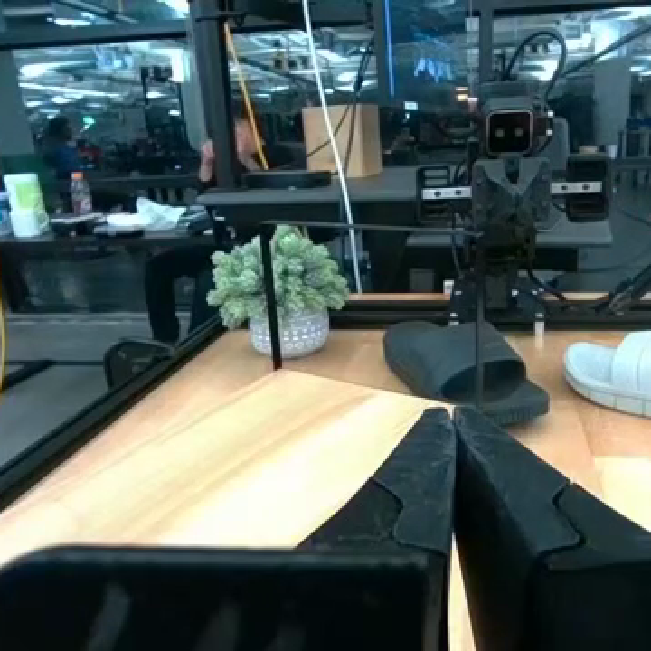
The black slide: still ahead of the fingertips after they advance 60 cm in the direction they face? no
